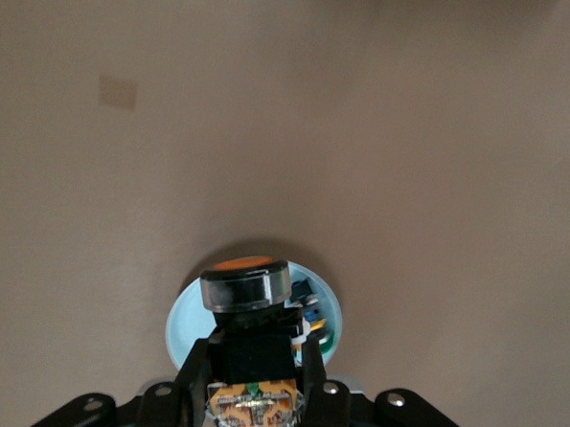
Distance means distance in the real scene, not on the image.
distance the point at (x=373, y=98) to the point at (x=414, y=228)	14.5 cm
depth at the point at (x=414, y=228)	39.7 cm
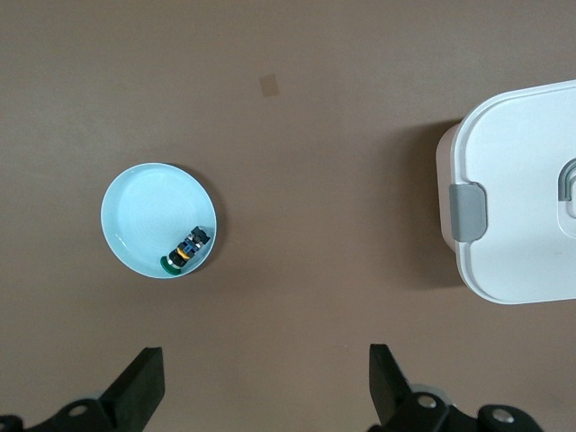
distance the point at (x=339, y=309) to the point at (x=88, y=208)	44.6 cm
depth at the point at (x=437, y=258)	55.1 cm
